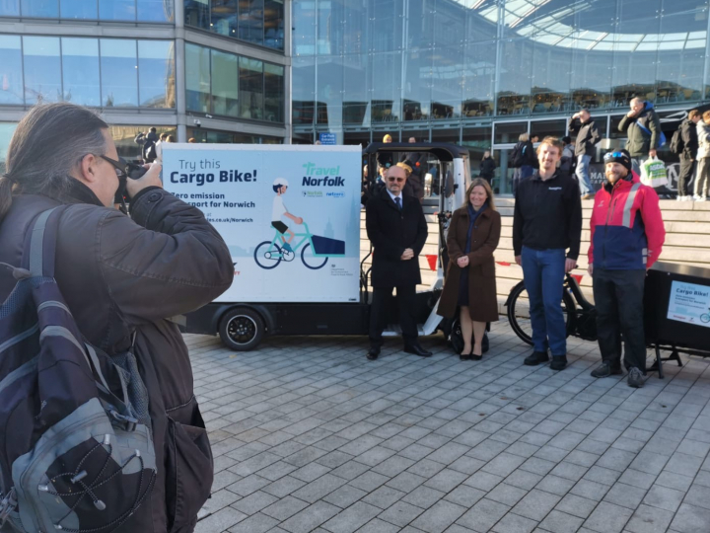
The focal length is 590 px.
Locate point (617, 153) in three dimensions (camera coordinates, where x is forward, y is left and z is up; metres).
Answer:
(5.88, -2.59, 1.12)

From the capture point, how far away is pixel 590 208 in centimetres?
1095

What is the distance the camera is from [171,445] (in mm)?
1651

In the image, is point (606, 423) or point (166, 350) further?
point (606, 423)

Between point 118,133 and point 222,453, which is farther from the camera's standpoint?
point 118,133

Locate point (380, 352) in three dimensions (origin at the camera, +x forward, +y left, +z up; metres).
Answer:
(6.82, -0.29, -1.00)

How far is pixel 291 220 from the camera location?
671 cm

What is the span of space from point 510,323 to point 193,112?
879 inches

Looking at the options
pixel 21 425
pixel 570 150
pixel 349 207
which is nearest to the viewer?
pixel 21 425

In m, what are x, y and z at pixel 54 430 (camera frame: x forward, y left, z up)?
(1.26, 0.65, -0.35)

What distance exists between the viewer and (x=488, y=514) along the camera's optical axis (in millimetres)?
3395

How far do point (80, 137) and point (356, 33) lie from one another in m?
24.9

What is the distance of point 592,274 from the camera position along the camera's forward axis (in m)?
6.07

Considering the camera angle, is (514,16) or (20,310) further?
(514,16)

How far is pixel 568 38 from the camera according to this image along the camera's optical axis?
793 inches

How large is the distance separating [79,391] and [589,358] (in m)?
6.36

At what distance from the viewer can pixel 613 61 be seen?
19362mm

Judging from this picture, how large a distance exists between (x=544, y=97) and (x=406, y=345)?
16495 millimetres

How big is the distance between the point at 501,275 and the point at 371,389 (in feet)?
16.3

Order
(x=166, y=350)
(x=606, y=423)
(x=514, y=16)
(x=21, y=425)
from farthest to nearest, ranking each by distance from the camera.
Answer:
1. (x=514, y=16)
2. (x=606, y=423)
3. (x=166, y=350)
4. (x=21, y=425)

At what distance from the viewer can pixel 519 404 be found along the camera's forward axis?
17.1ft

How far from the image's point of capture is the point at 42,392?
1270 mm

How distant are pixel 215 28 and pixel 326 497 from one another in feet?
90.0
